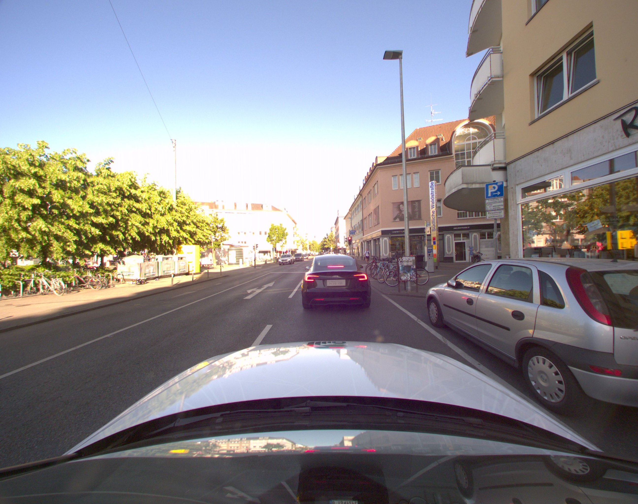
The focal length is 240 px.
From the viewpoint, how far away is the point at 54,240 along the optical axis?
1056 centimetres

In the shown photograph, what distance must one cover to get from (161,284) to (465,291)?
1529 cm

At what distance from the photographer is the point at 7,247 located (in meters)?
9.87

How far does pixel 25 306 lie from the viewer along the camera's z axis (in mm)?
8239

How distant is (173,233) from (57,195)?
6.92 meters

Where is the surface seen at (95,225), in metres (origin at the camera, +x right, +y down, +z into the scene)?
(-12.35, -1.35, 12.94)

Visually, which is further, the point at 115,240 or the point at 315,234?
the point at 315,234

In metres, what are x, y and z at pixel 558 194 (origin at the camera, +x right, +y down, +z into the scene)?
(6.67, -1.57, 6.77)

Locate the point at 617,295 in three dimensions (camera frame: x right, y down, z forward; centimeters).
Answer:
(262, 40, 212)

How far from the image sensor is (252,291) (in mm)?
9805

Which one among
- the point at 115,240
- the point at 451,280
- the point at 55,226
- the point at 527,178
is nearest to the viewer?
the point at 451,280

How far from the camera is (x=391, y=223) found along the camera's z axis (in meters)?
27.0

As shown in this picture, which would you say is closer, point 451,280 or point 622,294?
point 622,294

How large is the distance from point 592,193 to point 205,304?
55.7 ft

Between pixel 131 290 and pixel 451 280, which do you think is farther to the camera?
pixel 131 290

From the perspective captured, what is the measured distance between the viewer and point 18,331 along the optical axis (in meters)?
5.70

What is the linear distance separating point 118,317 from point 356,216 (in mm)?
43962

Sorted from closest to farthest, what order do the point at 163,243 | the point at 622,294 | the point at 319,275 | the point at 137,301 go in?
the point at 622,294 → the point at 319,275 → the point at 137,301 → the point at 163,243

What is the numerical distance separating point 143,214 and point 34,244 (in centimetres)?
572

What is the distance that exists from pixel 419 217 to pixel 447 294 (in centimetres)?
2361

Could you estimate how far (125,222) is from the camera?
14.4 metres

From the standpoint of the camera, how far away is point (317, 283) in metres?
5.80

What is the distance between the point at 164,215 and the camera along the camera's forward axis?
1677 cm
